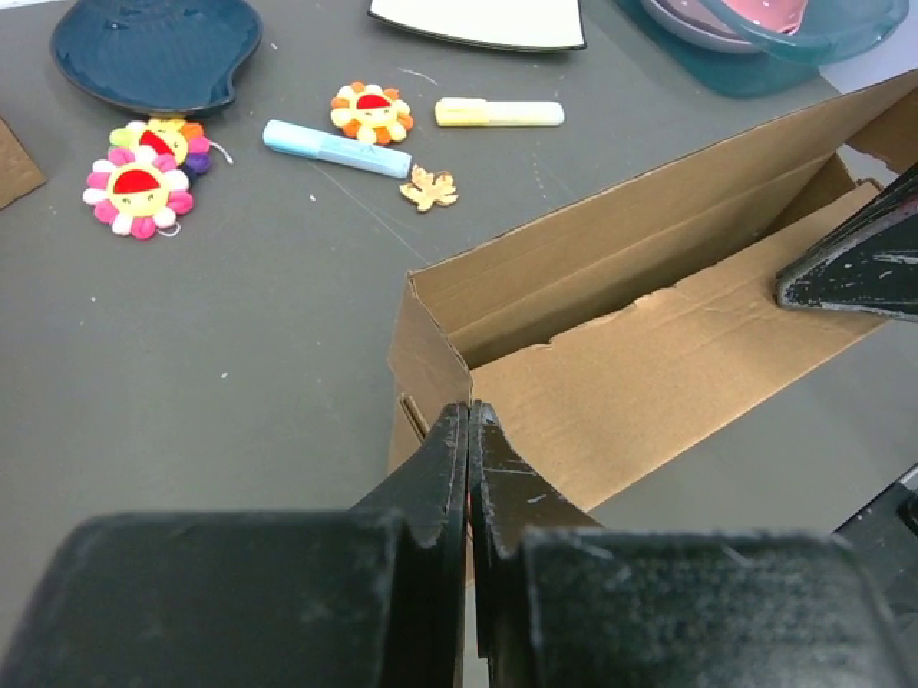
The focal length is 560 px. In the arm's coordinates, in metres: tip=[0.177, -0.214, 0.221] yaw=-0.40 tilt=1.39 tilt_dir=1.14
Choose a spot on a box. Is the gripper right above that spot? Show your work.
Box: pixel (620, 328)
Going straight down, the gripper lands at: (415, 551)
Error right in the picture: about 0.061 m
Error up in the picture: about 0.053 m
Picture right, in the arm's axes = (cos(yaw), sin(yaw)) = (cos(-0.40), sin(-0.40)) = (0.921, -0.389)
Picture up, in the arm's axes = (-sin(yaw), cos(yaw)) = (0.389, 0.921)
Move = error right * picture right + error up * picture up = 0.061 * (0.921, -0.389) + 0.053 * (0.389, 0.921) = (0.077, 0.025) m
Goal = tip + move = (0.177, -0.214) + (0.077, 0.025) = (0.254, -0.189) m
Length of the move = sqrt(0.077^2 + 0.025^2) = 0.081 m
Lined up (within 0.02 m)? 0.081 >= 0.02, so no
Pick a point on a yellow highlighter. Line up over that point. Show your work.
Yellow highlighter: pixel (451, 111)
Going straight down, the gripper lands at: (415, 551)
Error right in the picture: about 0.010 m
Error up in the picture: about 0.361 m
Picture right, in the arm's axes = (cos(yaw), sin(yaw)) = (cos(-0.40), sin(-0.40)) = (0.921, -0.389)
Picture up, in the arm's axes = (-sin(yaw), cos(yaw)) = (0.389, 0.921)
Move = error right * picture right + error up * picture up = 0.010 * (0.921, -0.389) + 0.361 * (0.389, 0.921) = (0.150, 0.329) m
Goal = tip + move = (0.177, -0.214) + (0.150, 0.329) = (0.327, 0.115) m
Length of the move = sqrt(0.150^2 + 0.329^2) = 0.362 m
Lined up before the move (within 0.02 m)? 0.362 >= 0.02, so no
